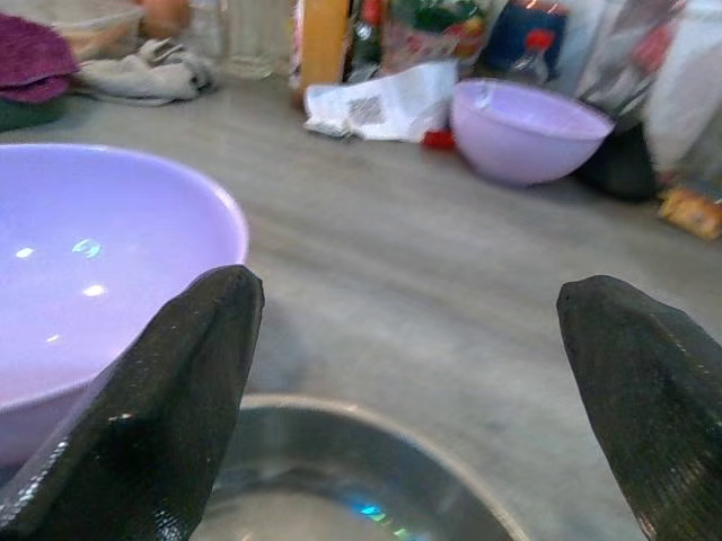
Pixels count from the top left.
### How wide should I open the fingers to get around the lilac bowl at (525, 135)?
1) 12.1 cm
2) 37.4 cm
3) 65.7 cm
4) 21.3 cm
1)

### Estimate the distance between the camera and the lilac bowl at (525, 135).
1) 78.9 cm
2) 36.0 cm
3) 7.5 cm
4) 16.4 cm
2)

